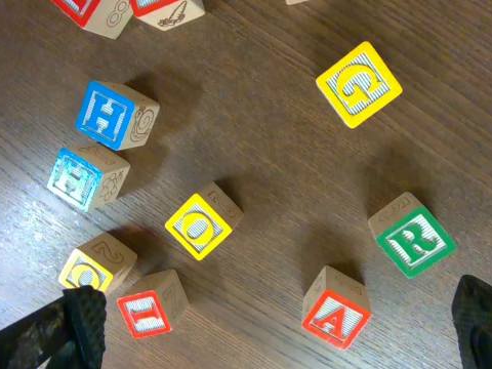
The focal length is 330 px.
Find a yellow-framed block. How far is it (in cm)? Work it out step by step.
Location: (197, 211)
Edges: (179, 208), (216, 245)
Size in pixels = sqrt((216 - 179)^2 + (245 - 208)^2) = 52 px
True size: about 3.0 cm
Distance = focal length * true size / size in pixels = 330 * 3.0 / 52 = 19.0 cm
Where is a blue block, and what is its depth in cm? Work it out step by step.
Location: (108, 108)
Edges: (95, 140), (114, 91)
Size in pixels = sqrt((114 - 95)^2 + (140 - 91)^2) = 53 px
True size: about 3.0 cm
Distance = focal length * true size / size in pixels = 330 * 3.0 / 53 = 18.7 cm
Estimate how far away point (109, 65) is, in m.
0.212
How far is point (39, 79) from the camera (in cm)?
22.3
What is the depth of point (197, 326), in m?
0.243
